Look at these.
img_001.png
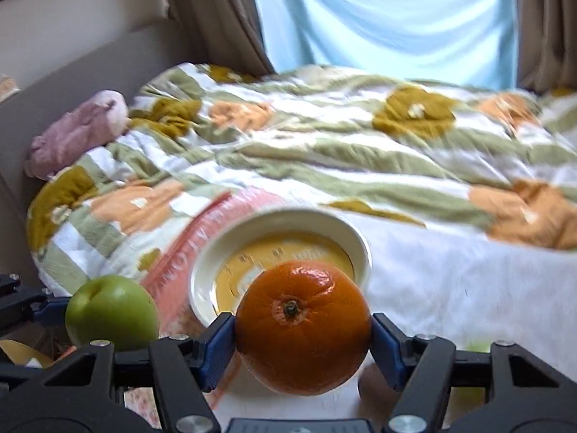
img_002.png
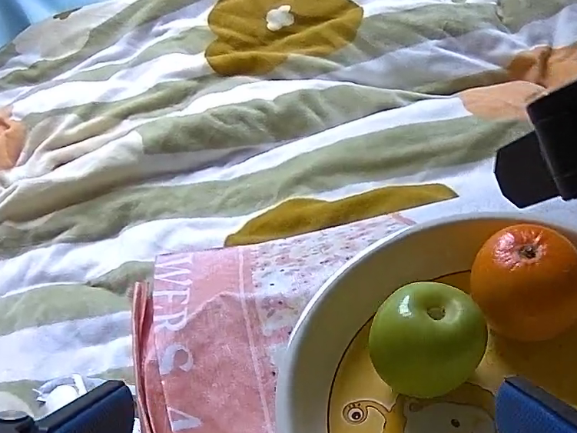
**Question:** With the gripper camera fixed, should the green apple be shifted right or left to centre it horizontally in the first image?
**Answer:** Right.

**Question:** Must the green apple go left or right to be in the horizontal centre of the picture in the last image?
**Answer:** Left.

